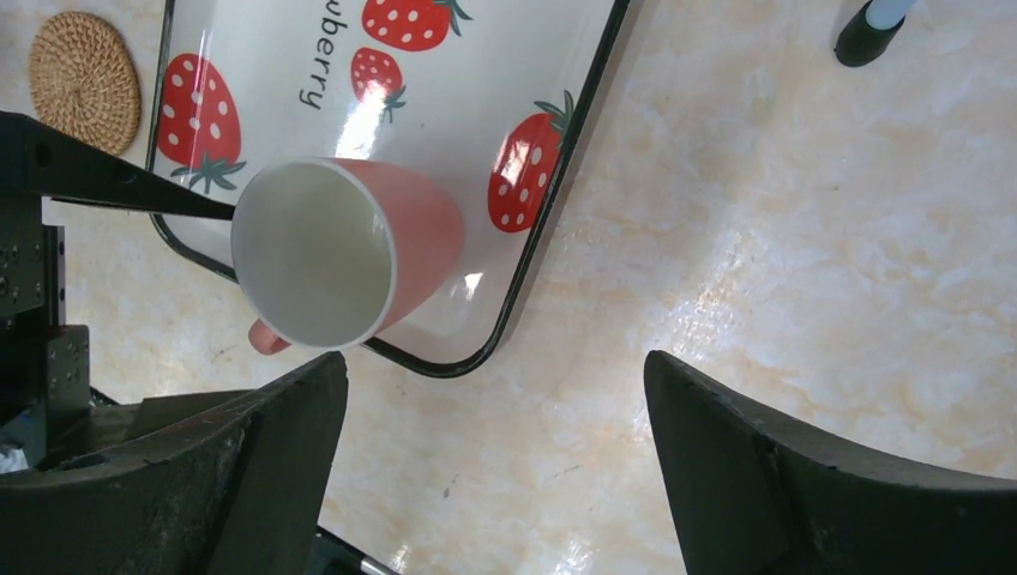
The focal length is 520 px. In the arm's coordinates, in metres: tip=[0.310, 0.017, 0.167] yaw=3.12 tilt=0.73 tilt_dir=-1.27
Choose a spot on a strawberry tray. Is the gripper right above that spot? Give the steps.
Strawberry tray: pixel (439, 86)
Spot straight below the gripper: (574, 279)
Error right in the picture ≈ -0.078 m
Error up in the picture ≈ 0.107 m
Picture right, in the arm's axes = (cos(yaw), sin(yaw)) = (cos(3.12), sin(3.12)) = (-1.000, 0.022)
Picture up, in the arm's axes = (-sin(yaw), cos(yaw)) = (-0.022, -1.000)
Move = error right · picture right + error up · picture up = -0.078 · (-1.000, 0.022) + 0.107 · (-0.022, -1.000) = (0.076, -0.109) m
Goal = tip + move = (0.310, 0.017) + (0.076, -0.109) = (0.386, -0.092) m
Length of the move = √(0.076² + (-0.109)²) = 0.133 m
Lined up (within 0.02 m)? 0.133 ≥ 0.02, so no
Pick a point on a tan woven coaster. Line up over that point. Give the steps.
Tan woven coaster: pixel (83, 77)
Spot straight below the gripper: (574, 279)
Error right in the picture ≈ -0.345 m
Error up in the picture ≈ 0.128 m
Picture right, in the arm's axes = (cos(yaw), sin(yaw)) = (cos(3.12), sin(3.12)) = (-1.000, 0.022)
Picture up, in the arm's axes = (-sin(yaw), cos(yaw)) = (-0.022, -1.000)
Move = error right · picture right + error up · picture up = -0.345 · (-1.000, 0.022) + 0.128 · (-0.022, -1.000) = (0.342, -0.136) m
Goal = tip + move = (0.310, 0.017) + (0.342, -0.136) = (0.652, -0.119) m
Length of the move = √(0.342² + (-0.136)²) = 0.368 m
Lined up already (within 0.02 m)? 0.368 ≥ 0.02, so no
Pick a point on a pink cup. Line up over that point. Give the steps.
Pink cup: pixel (348, 228)
Spot straight below the gripper: (574, 279)
Error right in the picture ≈ -0.099 m
Error up in the picture ≈ 0.032 m
Picture right, in the arm's axes = (cos(yaw), sin(yaw)) = (cos(3.12), sin(3.12)) = (-1.000, 0.022)
Picture up, in the arm's axes = (-sin(yaw), cos(yaw)) = (-0.022, -1.000)
Move = error right · picture right + error up · picture up = -0.099 · (-1.000, 0.022) + 0.032 · (-0.022, -1.000) = (0.098, -0.034) m
Goal = tip + move = (0.310, 0.017) + (0.098, -0.034) = (0.408, -0.017) m
Length of the move = √(0.098² + (-0.034)²) = 0.104 m
Lined up already (within 0.02 m)? 0.104 ≥ 0.02, so no
